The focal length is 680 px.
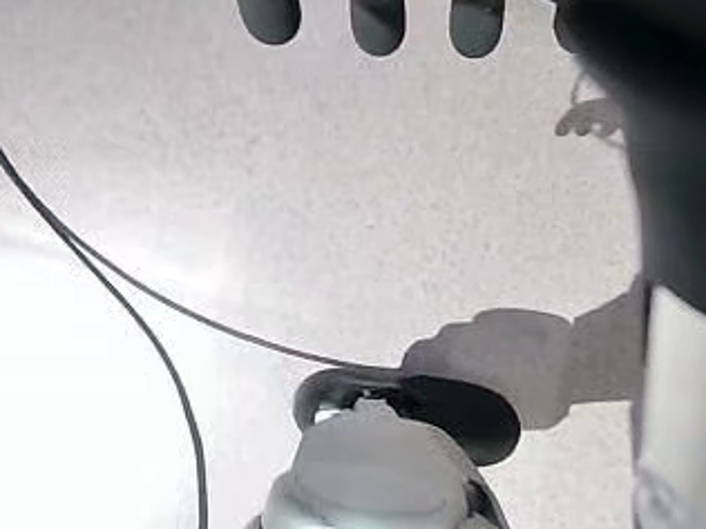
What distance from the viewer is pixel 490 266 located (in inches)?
24.35

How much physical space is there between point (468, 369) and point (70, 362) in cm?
34.3

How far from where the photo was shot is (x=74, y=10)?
2.084 feet

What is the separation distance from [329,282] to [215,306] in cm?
10.1

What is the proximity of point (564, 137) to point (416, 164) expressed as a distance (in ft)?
0.474

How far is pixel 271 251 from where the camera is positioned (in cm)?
61.7

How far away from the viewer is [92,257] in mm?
623

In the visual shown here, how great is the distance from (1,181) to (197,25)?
0.220 meters

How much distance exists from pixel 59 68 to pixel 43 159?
8.4 centimetres

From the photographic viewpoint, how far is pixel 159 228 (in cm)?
62.2

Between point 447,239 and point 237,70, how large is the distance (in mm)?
247

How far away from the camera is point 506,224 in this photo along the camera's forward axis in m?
0.621

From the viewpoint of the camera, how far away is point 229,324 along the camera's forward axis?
2.017ft

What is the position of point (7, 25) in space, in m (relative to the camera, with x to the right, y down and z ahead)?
(-0.308, -0.217, 0.639)

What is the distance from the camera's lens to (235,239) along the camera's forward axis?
61.9 cm

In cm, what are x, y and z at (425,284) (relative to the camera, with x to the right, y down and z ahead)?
(6.7, 1.7, 61.6)

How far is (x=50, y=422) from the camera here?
0.614 metres

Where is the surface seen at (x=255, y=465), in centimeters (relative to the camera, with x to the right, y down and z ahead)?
(-8.1, 17.0, 60.4)
